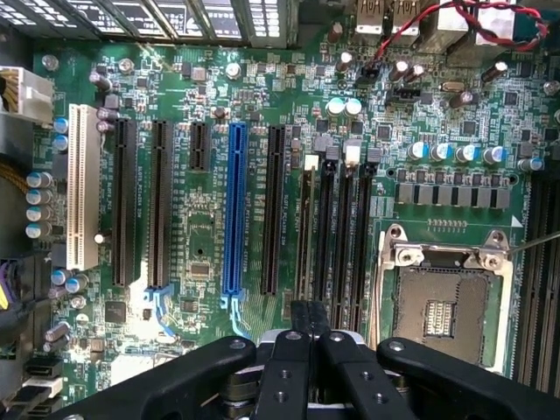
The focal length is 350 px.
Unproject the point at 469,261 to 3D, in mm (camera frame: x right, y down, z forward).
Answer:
(104, 26, 187)

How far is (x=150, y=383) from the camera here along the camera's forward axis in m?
0.085

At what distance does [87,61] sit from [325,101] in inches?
5.14

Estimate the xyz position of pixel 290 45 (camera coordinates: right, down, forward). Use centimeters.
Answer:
(0.6, -9.0, 18.2)

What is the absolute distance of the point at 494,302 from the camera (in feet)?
0.621

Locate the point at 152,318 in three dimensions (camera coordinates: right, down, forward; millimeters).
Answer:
(-71, 59, 193)

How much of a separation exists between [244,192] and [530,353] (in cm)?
18.2

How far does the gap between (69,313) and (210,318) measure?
0.263 ft

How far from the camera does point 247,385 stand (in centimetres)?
10.1

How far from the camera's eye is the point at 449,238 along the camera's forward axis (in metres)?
0.188

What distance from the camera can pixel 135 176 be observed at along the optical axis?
0.186 m

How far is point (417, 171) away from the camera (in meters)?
0.185

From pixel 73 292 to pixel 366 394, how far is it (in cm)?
17.6

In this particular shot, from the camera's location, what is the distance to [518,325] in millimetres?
191

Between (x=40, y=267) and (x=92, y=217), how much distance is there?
3.8cm

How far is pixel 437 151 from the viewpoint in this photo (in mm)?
178

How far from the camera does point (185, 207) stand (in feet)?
0.620

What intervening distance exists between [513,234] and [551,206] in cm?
2.5
